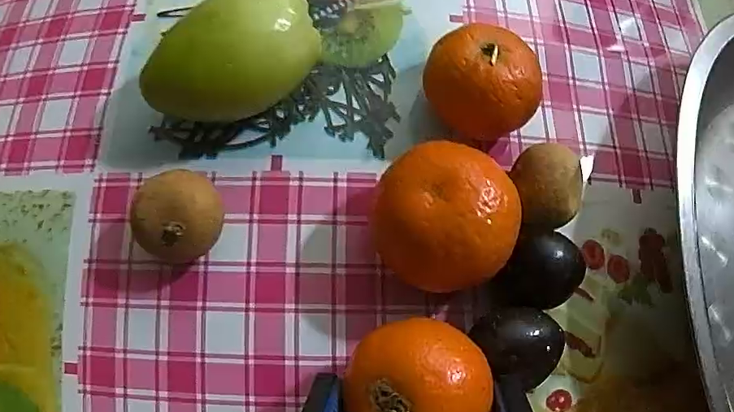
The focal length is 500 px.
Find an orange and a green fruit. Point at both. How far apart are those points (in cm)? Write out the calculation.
Orange: pixel (445, 216), depth ≈ 11.9 cm
Green fruit: pixel (241, 51), depth ≈ 12.0 cm
Offset in the image plane ≈ 7.0 cm
Depth offset = 12.0 - 11.9 = 0.1 cm
Straight-line distance = √(offset in the image plane² + depth offset²) = √(7.0² + 0.1²) = 7.0 cm
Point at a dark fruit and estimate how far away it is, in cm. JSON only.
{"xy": [522, 341], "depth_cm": 12.5}
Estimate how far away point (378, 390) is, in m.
0.106
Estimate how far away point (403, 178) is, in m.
0.124
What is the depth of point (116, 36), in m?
0.147
